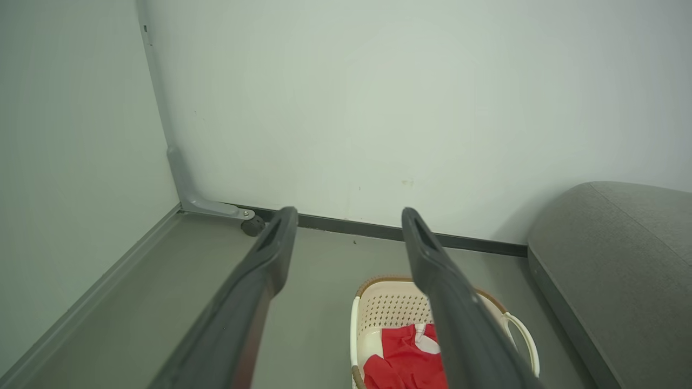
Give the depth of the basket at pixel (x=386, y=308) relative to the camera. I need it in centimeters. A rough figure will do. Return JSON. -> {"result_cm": 56}
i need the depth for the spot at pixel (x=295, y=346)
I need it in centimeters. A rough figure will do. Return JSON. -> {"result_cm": 54}
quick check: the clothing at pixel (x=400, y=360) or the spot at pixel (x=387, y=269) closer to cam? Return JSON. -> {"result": "clothing at pixel (x=400, y=360)"}
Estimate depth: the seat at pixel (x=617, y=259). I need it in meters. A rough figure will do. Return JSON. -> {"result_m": 0.49}
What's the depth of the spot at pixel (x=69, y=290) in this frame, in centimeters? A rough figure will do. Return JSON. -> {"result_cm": 45}
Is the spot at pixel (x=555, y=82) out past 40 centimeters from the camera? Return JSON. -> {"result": true}
